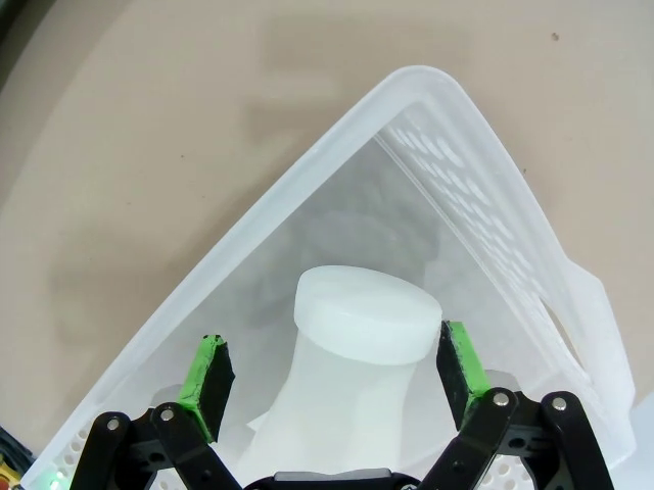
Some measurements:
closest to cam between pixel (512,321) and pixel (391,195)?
pixel (391,195)

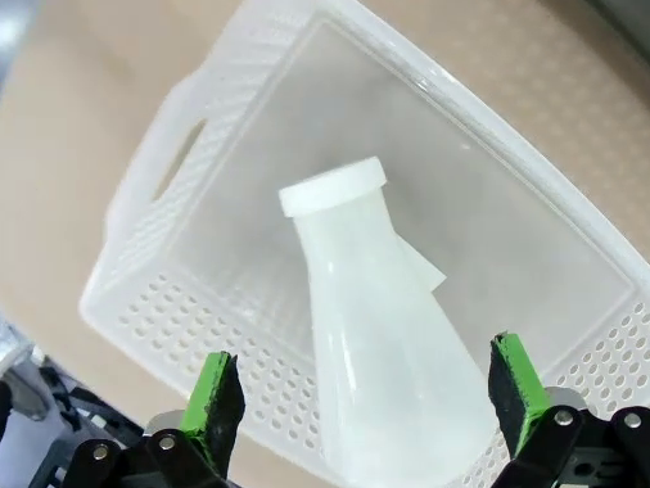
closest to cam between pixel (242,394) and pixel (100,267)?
pixel (242,394)

